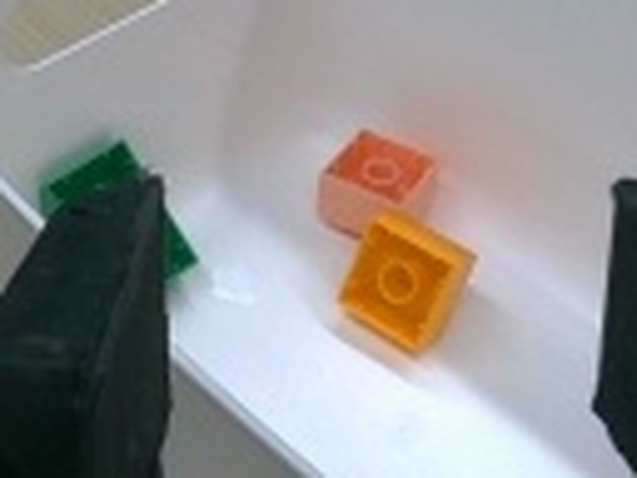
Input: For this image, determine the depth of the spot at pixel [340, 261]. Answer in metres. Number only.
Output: 0.376
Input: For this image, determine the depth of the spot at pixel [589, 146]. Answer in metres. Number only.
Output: 0.334
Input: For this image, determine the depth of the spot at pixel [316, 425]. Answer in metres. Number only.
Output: 0.333
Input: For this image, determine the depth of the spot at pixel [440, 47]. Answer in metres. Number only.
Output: 0.355
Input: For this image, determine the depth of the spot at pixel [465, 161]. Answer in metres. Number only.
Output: 0.373
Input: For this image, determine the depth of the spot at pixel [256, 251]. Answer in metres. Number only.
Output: 0.376
